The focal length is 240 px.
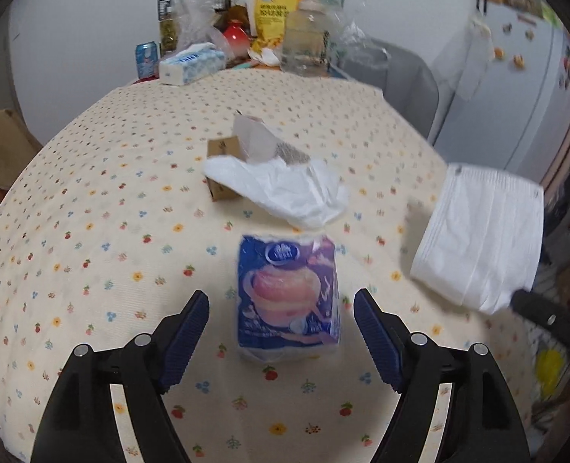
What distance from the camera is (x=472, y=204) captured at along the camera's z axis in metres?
0.135

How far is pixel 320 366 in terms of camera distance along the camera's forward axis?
4.41 inches

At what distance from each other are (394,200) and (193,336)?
20.0 centimetres

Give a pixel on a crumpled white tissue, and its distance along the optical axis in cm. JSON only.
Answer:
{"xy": [280, 189], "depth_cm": 14.1}

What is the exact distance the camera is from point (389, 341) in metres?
0.073

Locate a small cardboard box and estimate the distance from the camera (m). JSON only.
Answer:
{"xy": [223, 148], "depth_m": 0.171}

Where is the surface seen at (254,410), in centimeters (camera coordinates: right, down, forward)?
(-1.5, 9.1, 9.3)

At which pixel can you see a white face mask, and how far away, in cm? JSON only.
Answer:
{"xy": [478, 239], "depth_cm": 12.3}

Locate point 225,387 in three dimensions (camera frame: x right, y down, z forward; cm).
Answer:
(-3.0, 8.1, 9.9)

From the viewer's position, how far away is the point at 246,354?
0.364 feet

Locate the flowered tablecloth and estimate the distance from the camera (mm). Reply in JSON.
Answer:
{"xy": [89, 254], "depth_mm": 134}

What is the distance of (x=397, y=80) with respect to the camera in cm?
76.1

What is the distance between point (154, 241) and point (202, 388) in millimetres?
105

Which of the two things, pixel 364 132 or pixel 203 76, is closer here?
pixel 364 132

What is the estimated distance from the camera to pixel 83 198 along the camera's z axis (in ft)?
0.552

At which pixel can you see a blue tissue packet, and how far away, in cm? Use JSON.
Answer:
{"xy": [288, 292], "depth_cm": 11.3}

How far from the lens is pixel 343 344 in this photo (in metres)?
0.121

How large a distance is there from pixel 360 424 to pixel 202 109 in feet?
1.280

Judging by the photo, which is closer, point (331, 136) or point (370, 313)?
point (370, 313)

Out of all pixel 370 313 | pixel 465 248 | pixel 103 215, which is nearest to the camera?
pixel 370 313

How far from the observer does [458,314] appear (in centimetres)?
13.5

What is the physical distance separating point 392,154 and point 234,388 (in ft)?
0.963
